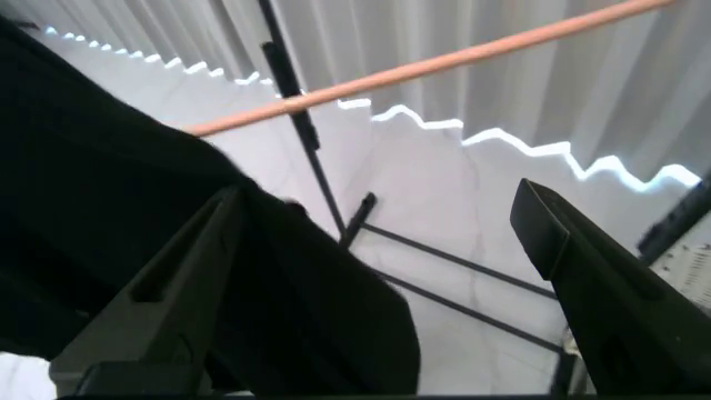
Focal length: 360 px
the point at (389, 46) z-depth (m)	1.31
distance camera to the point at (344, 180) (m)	1.41
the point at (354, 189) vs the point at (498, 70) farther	point at (354, 189)
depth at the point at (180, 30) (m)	1.87
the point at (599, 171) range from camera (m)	1.21
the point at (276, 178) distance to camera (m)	1.49
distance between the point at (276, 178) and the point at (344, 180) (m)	0.30
